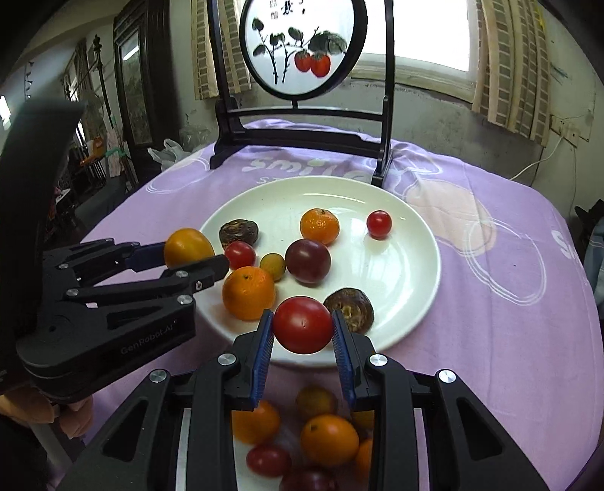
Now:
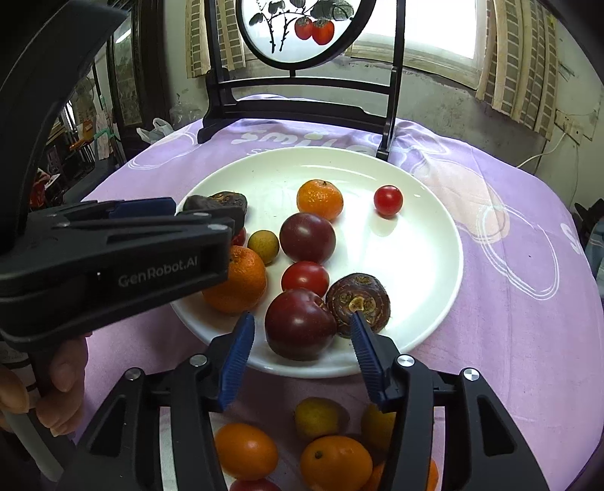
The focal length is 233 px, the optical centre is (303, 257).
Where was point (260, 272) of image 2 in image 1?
[270, 286]
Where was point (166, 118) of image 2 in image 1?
[176, 138]
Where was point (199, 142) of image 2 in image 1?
[211, 167]
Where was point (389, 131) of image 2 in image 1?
[383, 157]
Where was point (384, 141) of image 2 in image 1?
[379, 166]
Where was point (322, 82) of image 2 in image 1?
[322, 112]
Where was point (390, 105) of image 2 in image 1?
[384, 132]
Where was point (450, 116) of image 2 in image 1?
[448, 130]
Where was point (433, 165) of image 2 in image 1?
[425, 186]
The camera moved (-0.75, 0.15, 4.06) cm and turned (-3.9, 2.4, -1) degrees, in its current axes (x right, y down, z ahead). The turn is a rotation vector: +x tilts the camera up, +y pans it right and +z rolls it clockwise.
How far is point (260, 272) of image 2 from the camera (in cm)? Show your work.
In image 1: (270, 286)
Lens distortion: small
With the camera's turn undone = (270, 286) rotated by (3.9, -2.4, 1) degrees = (260, 269)
Shift in y = 269 - 272 = -3 px, too small to triangulate
Depth: about 14.5 cm
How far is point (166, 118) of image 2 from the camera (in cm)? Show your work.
In image 1: (176, 138)
Lens distortion: too large to triangulate
Depth: about 111.8 cm
